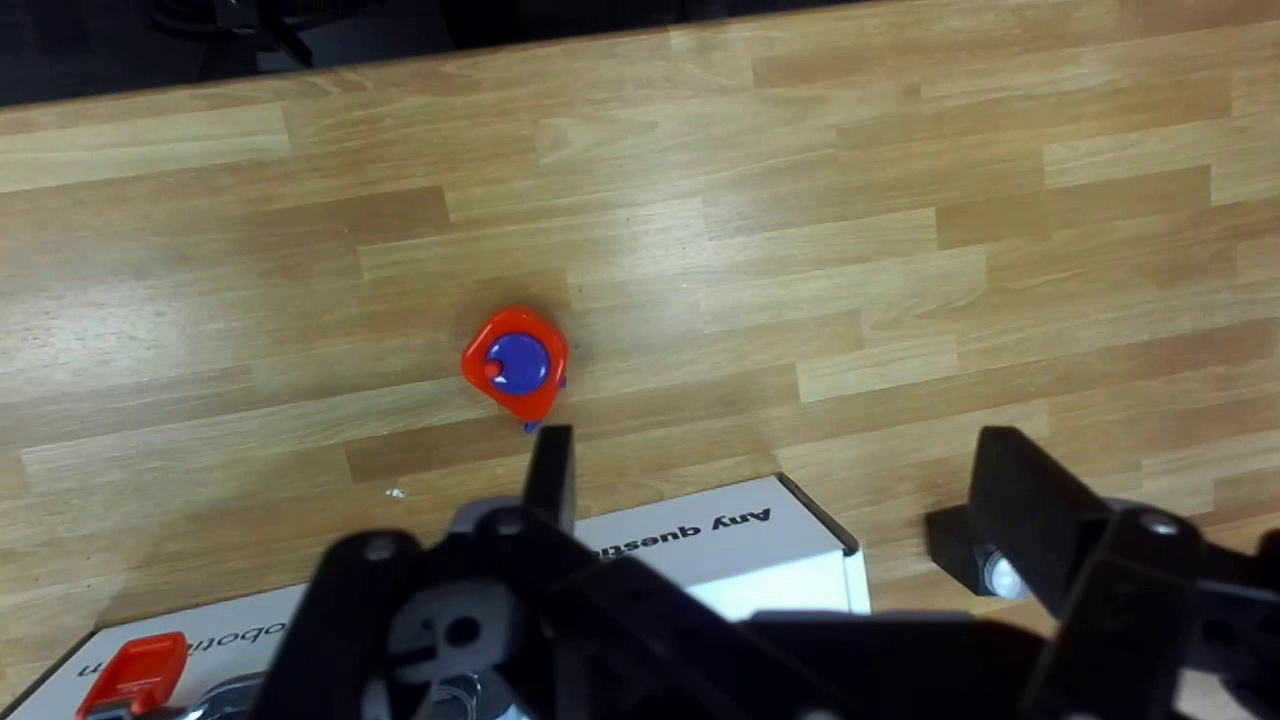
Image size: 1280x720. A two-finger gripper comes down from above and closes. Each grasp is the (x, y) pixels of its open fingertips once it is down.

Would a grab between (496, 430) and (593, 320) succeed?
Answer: Yes

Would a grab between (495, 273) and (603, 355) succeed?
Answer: No

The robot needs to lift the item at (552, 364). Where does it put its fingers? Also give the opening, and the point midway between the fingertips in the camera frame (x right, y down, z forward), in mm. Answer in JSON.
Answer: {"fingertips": [[463, 315], [574, 394]], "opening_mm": 77, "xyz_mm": [-69, -4, 420]}

